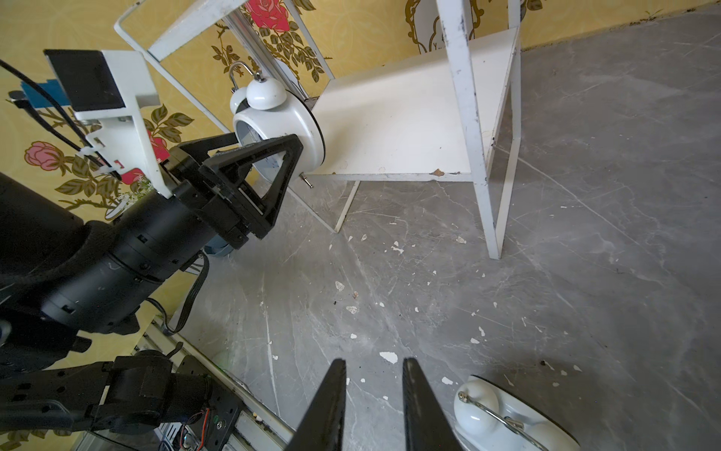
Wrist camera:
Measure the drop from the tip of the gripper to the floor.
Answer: The drop is 248 millimeters.
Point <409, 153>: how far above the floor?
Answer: Its height is 161 millimeters.
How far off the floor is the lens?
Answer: The camera is at 346 millimeters.
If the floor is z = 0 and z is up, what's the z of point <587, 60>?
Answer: Its height is 0 millimeters.
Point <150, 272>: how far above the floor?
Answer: It's 254 millimeters up.
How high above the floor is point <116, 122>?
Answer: Its height is 323 millimeters.
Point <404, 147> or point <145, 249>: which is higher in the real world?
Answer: Point <145, 249> is higher.
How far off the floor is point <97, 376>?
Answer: It's 169 millimeters up.
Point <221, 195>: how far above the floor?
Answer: Its height is 258 millimeters.
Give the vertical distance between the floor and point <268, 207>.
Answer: It's 230 millimeters up.
